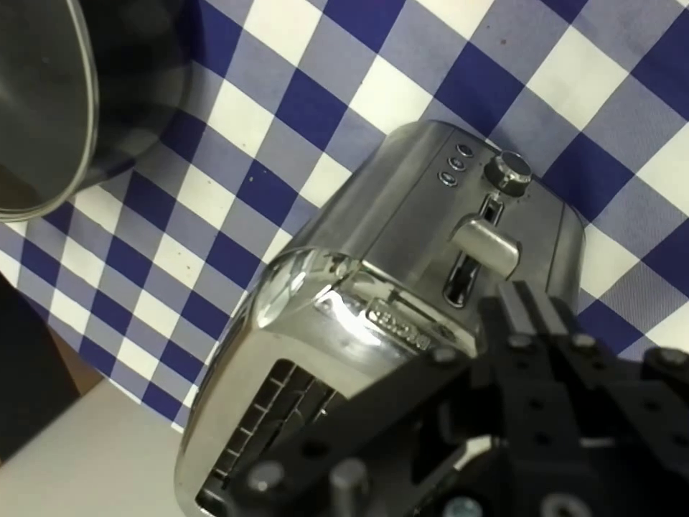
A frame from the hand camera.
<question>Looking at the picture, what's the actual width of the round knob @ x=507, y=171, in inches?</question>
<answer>1.0 in</answer>
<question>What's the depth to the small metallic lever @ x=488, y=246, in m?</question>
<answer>0.232 m</answer>
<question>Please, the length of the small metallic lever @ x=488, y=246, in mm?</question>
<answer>32 mm</answer>
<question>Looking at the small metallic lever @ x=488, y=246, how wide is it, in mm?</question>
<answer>16 mm</answer>
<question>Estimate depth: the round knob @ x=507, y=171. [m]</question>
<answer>0.289 m</answer>
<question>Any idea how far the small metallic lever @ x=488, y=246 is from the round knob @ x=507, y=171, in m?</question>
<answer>0.074 m</answer>
